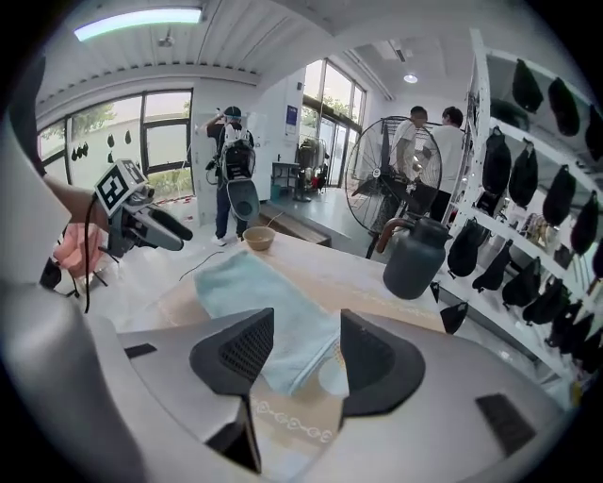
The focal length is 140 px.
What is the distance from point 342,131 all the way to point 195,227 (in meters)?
5.34

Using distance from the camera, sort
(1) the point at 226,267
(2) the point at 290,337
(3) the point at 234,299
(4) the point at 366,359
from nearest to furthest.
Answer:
(4) the point at 366,359, (2) the point at 290,337, (3) the point at 234,299, (1) the point at 226,267

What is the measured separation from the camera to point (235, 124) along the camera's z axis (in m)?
1.15

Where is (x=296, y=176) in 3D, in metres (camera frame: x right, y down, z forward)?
(-0.198, -1.619, 3.518)

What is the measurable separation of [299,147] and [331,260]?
374.1 cm

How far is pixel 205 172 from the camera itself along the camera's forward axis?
194.5cm

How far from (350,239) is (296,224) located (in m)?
0.82

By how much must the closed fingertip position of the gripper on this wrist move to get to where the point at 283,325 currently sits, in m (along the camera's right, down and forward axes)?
(-0.034, 0.119, 0.149)

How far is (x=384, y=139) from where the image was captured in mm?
745

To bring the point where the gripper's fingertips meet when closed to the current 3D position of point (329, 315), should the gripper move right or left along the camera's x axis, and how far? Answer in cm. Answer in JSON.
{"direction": "right", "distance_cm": 6.3}

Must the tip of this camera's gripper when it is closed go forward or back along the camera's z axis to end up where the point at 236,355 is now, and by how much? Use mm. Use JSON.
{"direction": "back", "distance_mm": 48}

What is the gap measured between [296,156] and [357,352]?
3.99 metres

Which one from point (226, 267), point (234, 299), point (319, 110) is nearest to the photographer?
point (234, 299)

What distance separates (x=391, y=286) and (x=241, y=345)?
41.9cm

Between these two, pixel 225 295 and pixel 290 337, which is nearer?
pixel 290 337

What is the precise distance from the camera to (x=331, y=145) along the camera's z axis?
426.7 centimetres

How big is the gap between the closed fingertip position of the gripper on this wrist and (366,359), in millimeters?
63

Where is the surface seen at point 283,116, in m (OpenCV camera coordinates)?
(-0.477, -2.806, 2.644)

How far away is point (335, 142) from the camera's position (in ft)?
14.20

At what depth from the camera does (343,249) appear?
1.79m

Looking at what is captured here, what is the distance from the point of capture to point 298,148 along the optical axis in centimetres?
330.4

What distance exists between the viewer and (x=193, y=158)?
5.667 ft

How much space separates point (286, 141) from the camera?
302.2cm

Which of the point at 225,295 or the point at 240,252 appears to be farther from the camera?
the point at 240,252

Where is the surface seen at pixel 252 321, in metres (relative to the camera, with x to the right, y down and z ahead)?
(-0.031, 0.049, 0.076)

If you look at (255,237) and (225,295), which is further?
(255,237)

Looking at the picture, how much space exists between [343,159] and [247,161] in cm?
470.4
